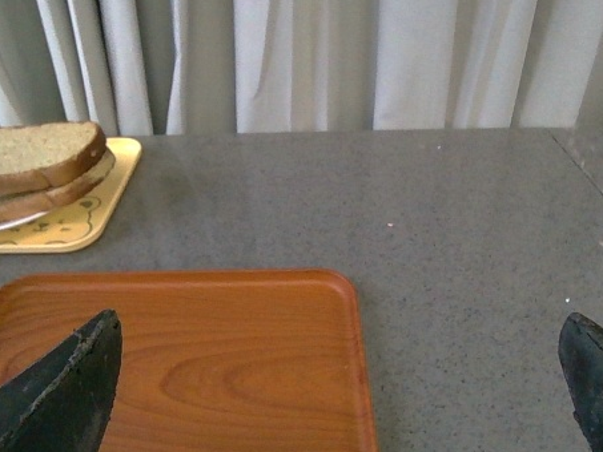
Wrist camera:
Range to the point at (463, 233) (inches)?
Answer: 20.7 in
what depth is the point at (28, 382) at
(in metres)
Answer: 0.077 m
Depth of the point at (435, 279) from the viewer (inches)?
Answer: 18.6 in
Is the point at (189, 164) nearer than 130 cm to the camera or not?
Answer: Yep
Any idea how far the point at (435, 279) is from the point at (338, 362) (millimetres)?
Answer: 130 mm
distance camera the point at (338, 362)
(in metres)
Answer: 0.395 m
